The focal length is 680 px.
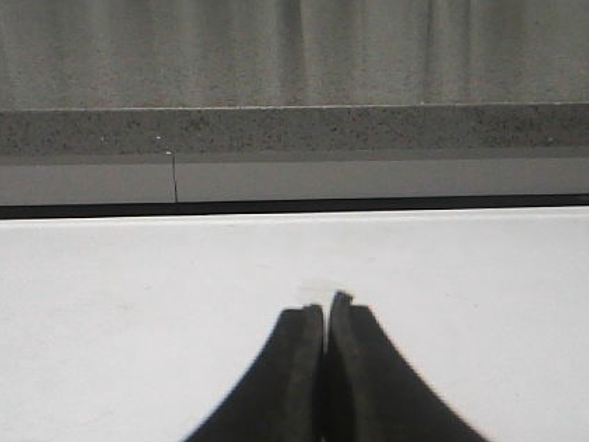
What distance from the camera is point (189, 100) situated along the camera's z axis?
0.571 metres

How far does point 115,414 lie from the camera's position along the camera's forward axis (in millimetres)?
379

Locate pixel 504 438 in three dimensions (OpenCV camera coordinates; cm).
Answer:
(10.9, 11.2, 35.7)

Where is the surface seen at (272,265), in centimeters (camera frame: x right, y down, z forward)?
(-1.7, 3.3, 51.7)

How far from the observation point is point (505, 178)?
1.939 feet

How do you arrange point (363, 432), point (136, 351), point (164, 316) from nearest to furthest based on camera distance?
point (363, 432), point (136, 351), point (164, 316)

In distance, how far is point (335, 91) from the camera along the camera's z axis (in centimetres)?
58.5

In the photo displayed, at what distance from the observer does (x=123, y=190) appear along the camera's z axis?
0.594 meters

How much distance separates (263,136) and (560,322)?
267 mm

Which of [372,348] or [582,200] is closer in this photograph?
[372,348]

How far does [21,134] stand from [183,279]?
0.186 meters

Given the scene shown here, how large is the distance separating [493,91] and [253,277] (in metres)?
0.261

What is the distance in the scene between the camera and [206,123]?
21.91 inches

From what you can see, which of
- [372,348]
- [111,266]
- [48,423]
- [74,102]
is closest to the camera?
[372,348]

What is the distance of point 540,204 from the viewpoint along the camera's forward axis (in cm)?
60.4

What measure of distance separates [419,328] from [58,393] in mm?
219

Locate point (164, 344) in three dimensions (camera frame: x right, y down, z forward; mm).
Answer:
(-80, 76, 433)

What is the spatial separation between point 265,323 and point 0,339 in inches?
6.46

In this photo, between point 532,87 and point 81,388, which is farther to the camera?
point 532,87

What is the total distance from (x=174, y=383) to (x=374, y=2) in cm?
76.5

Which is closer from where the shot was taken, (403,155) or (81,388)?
(81,388)

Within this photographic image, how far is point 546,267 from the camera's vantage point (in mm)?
504

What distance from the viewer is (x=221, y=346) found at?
431 millimetres
